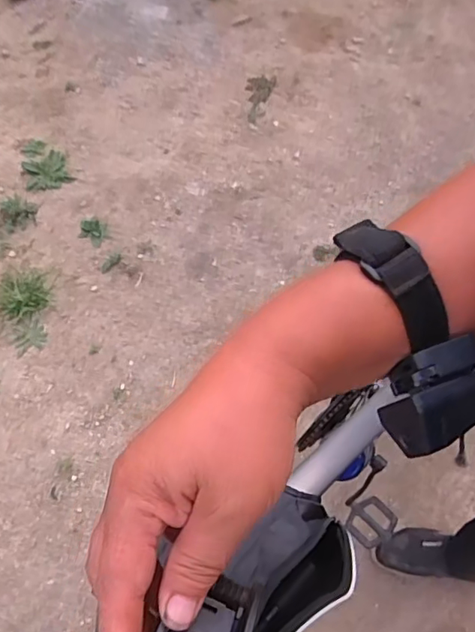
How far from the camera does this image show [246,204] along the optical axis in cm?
169.1

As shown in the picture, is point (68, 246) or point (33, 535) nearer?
point (33, 535)

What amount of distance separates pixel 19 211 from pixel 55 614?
116.7 centimetres

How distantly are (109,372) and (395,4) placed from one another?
1.608 m

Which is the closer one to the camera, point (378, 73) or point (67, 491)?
point (67, 491)

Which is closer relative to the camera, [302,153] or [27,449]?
[27,449]

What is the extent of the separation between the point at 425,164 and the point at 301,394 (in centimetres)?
159.5

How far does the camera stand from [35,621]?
1092 millimetres

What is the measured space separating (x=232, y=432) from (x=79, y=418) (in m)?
1.212

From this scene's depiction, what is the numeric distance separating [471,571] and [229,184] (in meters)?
1.283

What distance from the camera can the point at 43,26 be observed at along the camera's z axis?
6.892 ft

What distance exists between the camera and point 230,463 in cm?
21.3

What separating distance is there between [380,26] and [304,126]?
19.65 inches

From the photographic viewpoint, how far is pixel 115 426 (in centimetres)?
132.2

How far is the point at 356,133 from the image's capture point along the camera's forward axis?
69.04 inches

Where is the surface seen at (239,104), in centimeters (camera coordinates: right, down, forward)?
(0.6, -66.9, 186.2)

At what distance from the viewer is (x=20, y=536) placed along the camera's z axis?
118.8cm

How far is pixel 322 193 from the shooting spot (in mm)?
1623

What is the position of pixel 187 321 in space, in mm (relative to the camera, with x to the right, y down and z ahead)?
(-138, 25, 1469)

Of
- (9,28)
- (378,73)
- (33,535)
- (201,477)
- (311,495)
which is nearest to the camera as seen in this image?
(201,477)

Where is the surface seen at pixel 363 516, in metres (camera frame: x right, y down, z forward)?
(0.263, 0.423, 1.058)

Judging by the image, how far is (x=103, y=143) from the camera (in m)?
1.808

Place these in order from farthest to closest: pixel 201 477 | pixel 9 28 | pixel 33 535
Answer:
pixel 9 28, pixel 33 535, pixel 201 477
